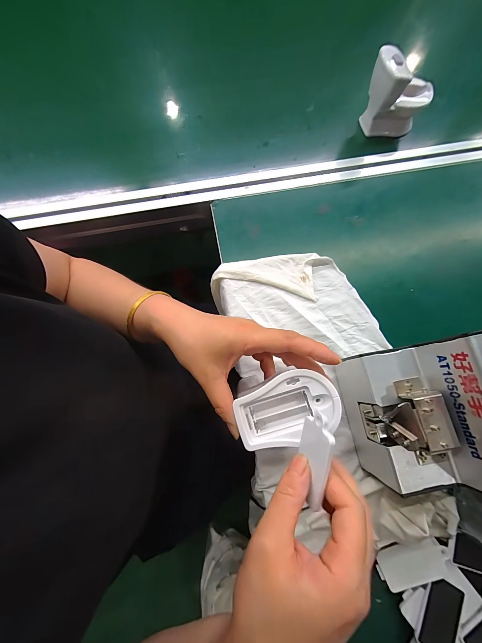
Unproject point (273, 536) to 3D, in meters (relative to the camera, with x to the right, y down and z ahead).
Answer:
(0.021, 0.138, 0.164)

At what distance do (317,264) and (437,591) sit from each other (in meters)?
0.374

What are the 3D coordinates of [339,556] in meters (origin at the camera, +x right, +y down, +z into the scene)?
(0.059, 0.139, 0.151)

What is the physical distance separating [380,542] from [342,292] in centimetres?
28.0

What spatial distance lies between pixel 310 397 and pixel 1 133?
3.575ft

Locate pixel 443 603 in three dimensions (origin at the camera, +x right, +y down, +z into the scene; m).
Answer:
(0.197, 0.274, 0.247)

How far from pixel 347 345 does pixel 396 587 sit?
248 mm

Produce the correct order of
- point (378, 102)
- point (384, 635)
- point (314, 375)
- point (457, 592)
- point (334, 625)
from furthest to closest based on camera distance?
point (378, 102)
point (384, 635)
point (457, 592)
point (314, 375)
point (334, 625)

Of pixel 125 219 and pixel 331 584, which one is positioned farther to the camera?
pixel 125 219

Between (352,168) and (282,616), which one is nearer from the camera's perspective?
(282,616)

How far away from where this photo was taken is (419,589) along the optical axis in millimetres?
254

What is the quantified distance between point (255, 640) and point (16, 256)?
12.47 inches

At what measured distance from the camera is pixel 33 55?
615mm

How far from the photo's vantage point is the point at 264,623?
144 mm

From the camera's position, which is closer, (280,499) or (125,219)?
(280,499)

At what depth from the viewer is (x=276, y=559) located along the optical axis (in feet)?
0.514

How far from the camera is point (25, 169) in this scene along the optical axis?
789mm

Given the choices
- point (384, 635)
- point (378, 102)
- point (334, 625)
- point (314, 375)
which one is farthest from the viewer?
point (378, 102)

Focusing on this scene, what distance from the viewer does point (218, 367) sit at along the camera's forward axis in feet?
0.742

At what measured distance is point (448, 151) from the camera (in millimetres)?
401

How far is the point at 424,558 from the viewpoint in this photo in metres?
0.259

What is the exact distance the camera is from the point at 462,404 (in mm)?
207

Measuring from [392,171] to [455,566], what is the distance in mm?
512
